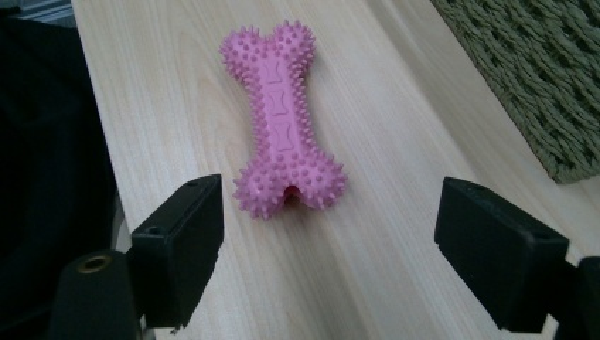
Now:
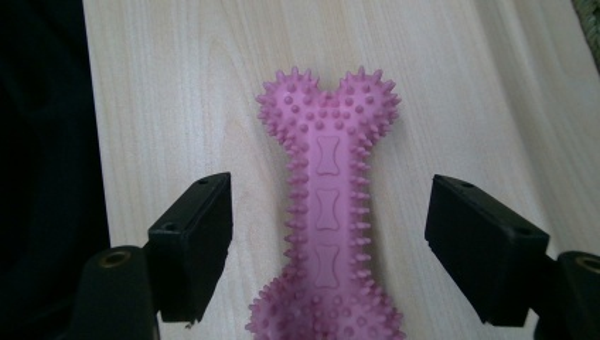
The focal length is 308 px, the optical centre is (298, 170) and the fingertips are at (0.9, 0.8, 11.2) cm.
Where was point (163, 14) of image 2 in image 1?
[140, 20]
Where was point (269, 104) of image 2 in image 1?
[228, 48]
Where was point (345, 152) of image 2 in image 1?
[284, 68]
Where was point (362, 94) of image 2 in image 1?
[289, 33]
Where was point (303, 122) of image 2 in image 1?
[252, 55]
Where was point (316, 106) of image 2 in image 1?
[259, 44]
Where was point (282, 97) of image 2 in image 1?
[236, 41]
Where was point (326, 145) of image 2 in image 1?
[270, 65]
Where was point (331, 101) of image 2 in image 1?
[269, 40]
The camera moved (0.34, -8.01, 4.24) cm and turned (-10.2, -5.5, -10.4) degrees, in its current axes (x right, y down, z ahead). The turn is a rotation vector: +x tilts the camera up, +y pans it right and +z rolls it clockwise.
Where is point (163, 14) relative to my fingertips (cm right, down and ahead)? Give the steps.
Same point in image 1: (140, 20)
Lens distortion: small
Corrected for the turn = (140, 20) rotated by (10.2, 5.5, 10.4) degrees = (196, -73)
Parallax in y = -73 − 14 = -87 px
Pixels from centre = -73 − 170 = -243 px
Depth = (focal length × move down − pixels from centre × move ahead) / parallax = (308 × (-8.01) − (-243) × 4.24) / (-87) = (-2467.08 − (-1030.32)) / (-87) = -1436.76 / (-87) = 16.5 cm
Right of the camera ≈ -7.4 cm
Down from the camera ≈ -8.4 cm
Offset = (right, down, depth) − fingertips = (-7.4, -8.4, 16.5) − (0.9, 0.8, 11.2) = (-8.3, -9.2, 5.3) cm
Between the fingers? no
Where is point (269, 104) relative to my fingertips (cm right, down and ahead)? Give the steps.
Same point in image 1: (228, 48)
Lens distortion: small
Corrected for the turn = (228, 48) rotated by (10.2, 5.5, 10.4) degrees = (283, -28)
Parallax in y = -28 − 104 = -132 px
Pixels from centre = -28 − 170 = -198 px
Depth = (focal length × move down − pixels from centre × move ahead) / parallax = (308 × (-8.01) − (-198) × 4.24) / (-132) = (-2467.08 − (-839.52)) / (-132) = -1627.56 / (-132) = 12.3 cm
Right of the camera = (x − centre x) × depth / focal length = (269 − 298) × 12.3 / 308 = -1.2 cm
Down from the camera = (y − centre y) × depth / focal length = (104 − 170) × 12.3 / 308 = -2.6 cm
Offset = (right, down, depth) − fingertips = (-1.2, -2.6, 12.3) − (0.9, 0.8, 11.2) = (-2.1, -3.4, 1.1) cm
Between the fingers? no
